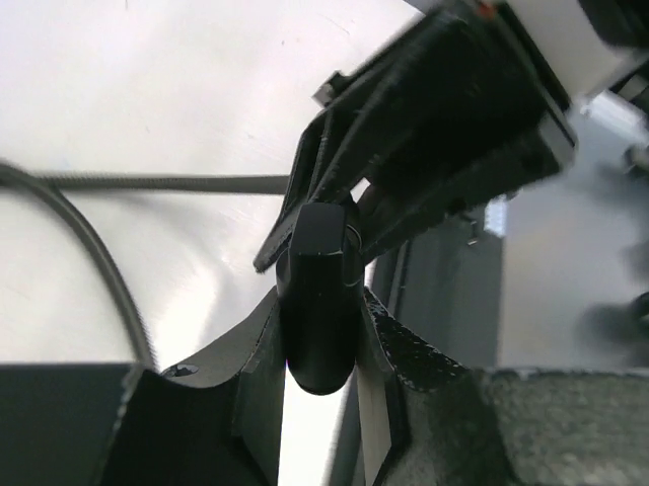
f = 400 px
State how much farther from the camera the surface at <17, 264> is than the surface at <521, 38>.
(a) 23.2cm
(b) 16.0cm
(c) 33.6cm
(d) 11.1cm
Answer: (b) 16.0cm
The surface at <462, 322> is how far from the camera?
(a) 43.3cm
(b) 20.3cm
Answer: (a) 43.3cm
Tell me the distance between the camera and the surface at <426, 83>.
(a) 38.5cm
(b) 19.3cm
(c) 27.2cm
(d) 13.6cm
Answer: (d) 13.6cm
Does the surface at <426, 409> appear closer to the camera than the surface at <120, 246> in this picture?
(a) No
(b) Yes
Answer: (b) Yes
